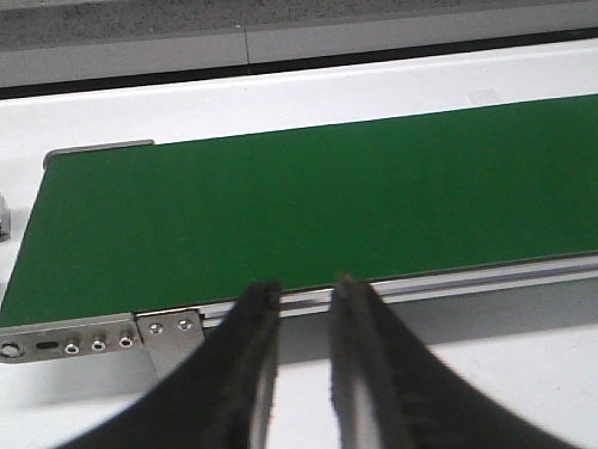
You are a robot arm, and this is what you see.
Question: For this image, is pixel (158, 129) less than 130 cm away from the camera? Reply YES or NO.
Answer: YES.

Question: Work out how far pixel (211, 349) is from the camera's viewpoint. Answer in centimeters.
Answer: 9.0 cm.

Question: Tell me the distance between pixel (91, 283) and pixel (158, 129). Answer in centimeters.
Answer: 24.9 cm.

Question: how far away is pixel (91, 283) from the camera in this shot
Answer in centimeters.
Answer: 33.9 cm.

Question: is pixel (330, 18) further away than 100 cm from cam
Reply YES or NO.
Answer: NO.

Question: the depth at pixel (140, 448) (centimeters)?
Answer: 6.5 cm.

